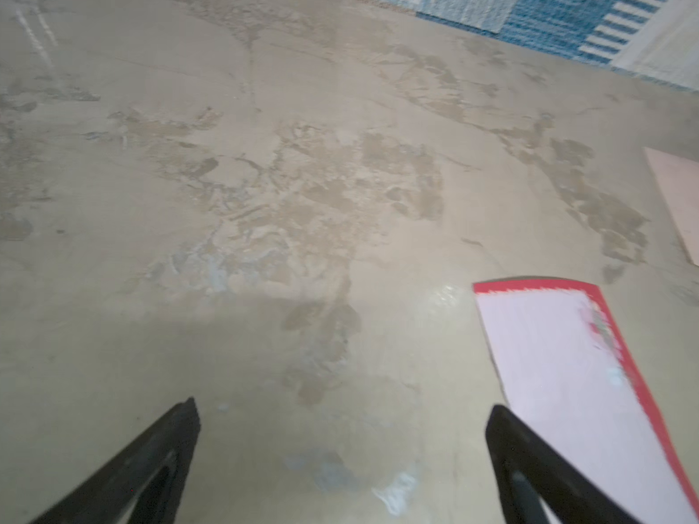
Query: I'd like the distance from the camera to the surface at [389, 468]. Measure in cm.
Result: 15.5 cm
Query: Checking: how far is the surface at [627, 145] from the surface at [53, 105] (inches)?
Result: 21.6 in
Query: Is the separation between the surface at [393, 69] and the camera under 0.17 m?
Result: no
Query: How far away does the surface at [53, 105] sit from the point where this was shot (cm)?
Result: 18.9 cm
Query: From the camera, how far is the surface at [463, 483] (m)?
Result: 0.161 m
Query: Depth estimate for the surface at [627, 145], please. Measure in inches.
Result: 14.0 in
